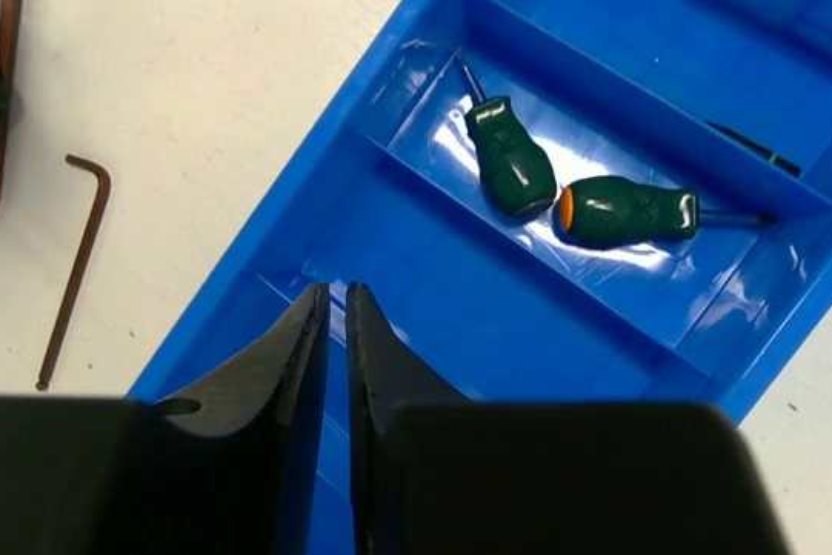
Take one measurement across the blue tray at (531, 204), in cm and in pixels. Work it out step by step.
Real size ≈ 19.5 cm
Edge pixels: (350, 78), (774, 375)
Apparent size = √((774 - 350)² + (375 - 78)²) = 518 px
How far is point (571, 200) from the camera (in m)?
0.28
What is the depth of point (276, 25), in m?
0.35
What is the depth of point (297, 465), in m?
0.08
